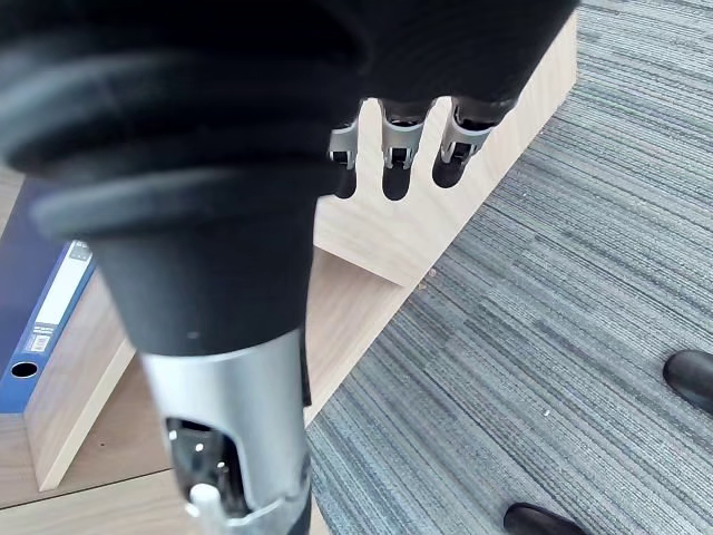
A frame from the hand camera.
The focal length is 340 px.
how much further back is the spot at pixel (500, 250) compared to the spot at pixel (218, 188)
A rough figure will do. Tell me briefly.
Answer: About 0.59 metres further away.
Estimate the true distance between the spot at pixel (477, 42) and the spot at pixel (702, 354). A rough figure will do. Tell me briefly.
Answer: ~0.62 metres
From where the camera stands, is the spot at pixel (477, 42) or the spot at pixel (702, 354) closer? Tell me briefly.
Answer: The spot at pixel (477, 42), I think.
